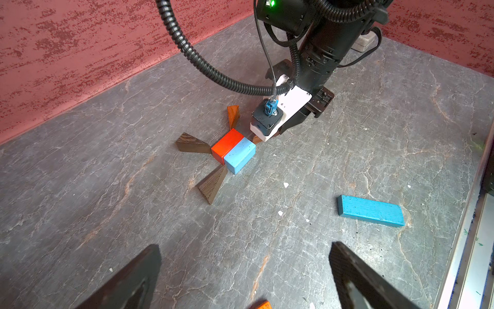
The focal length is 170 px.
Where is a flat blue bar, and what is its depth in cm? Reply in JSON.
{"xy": [371, 210], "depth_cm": 27.1}
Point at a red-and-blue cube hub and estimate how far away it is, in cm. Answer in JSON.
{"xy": [232, 151], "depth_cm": 31.1}
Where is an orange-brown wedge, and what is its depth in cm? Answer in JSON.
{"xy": [233, 114], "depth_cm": 35.4}
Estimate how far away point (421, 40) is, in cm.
53.0
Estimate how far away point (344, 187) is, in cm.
30.6
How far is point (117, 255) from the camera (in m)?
0.256
